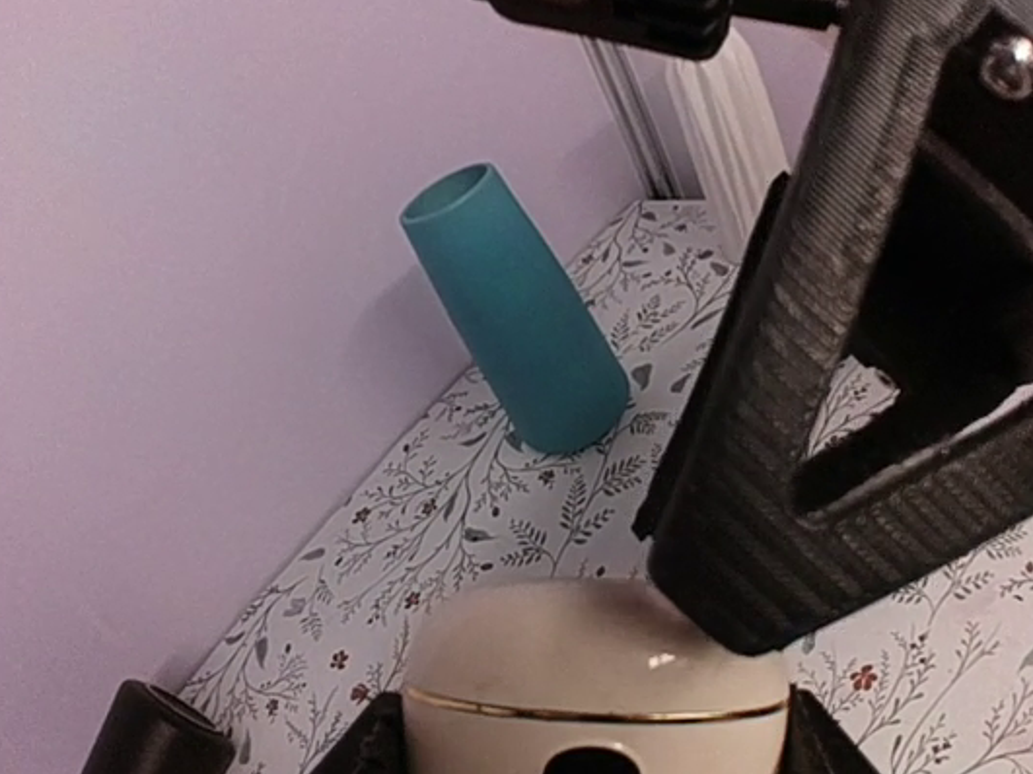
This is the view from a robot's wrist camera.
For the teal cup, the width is 83 mm.
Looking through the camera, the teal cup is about 450 mm away.
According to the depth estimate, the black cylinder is 329 mm from the camera.
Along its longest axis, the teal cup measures 223 mm.
